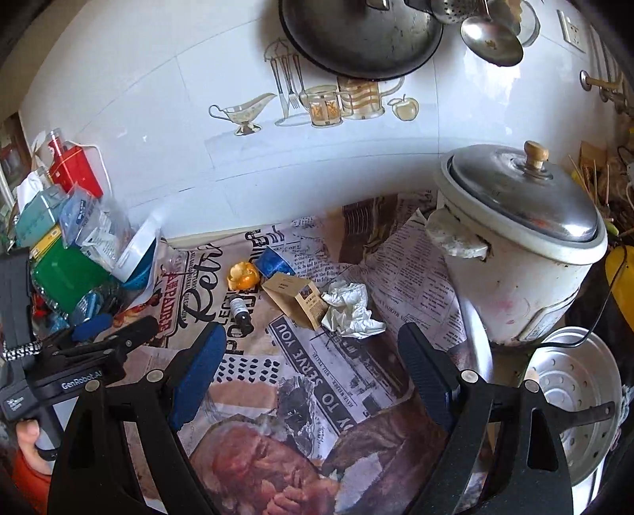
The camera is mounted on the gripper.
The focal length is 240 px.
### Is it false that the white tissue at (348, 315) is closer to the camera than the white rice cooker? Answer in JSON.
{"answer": "yes"}

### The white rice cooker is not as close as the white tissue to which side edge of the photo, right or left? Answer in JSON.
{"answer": "left"}

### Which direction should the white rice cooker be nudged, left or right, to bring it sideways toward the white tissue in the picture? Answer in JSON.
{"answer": "left"}

